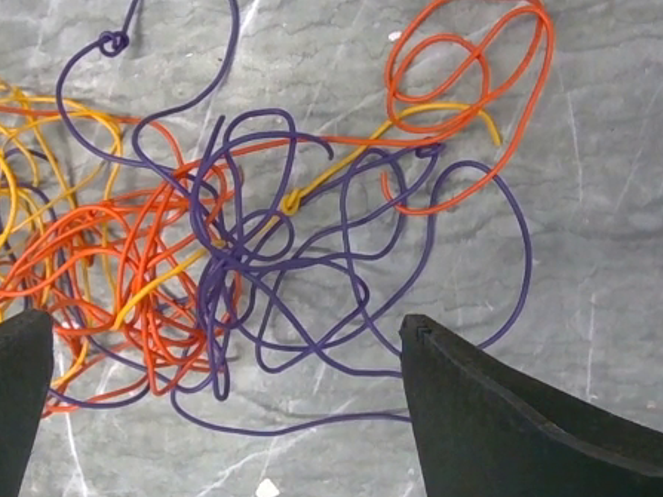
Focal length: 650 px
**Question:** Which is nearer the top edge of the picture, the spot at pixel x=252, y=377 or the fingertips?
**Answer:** the fingertips

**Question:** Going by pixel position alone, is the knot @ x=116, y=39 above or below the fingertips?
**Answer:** above

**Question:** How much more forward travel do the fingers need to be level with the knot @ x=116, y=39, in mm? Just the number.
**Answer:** 126

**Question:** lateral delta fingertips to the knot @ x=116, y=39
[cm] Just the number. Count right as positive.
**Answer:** -4.3

